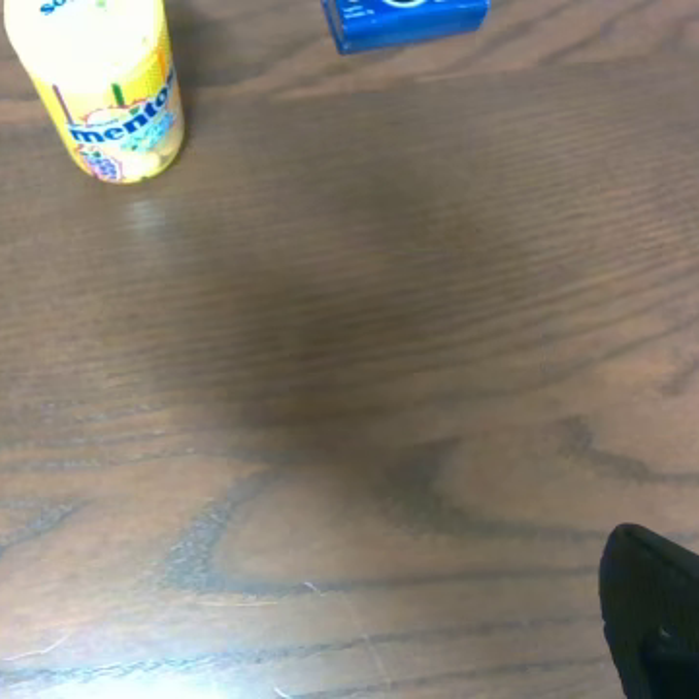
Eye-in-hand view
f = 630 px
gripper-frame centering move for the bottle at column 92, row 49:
Left 2.7 inches and up 2.9 inches.
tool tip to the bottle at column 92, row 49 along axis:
6.7 inches.
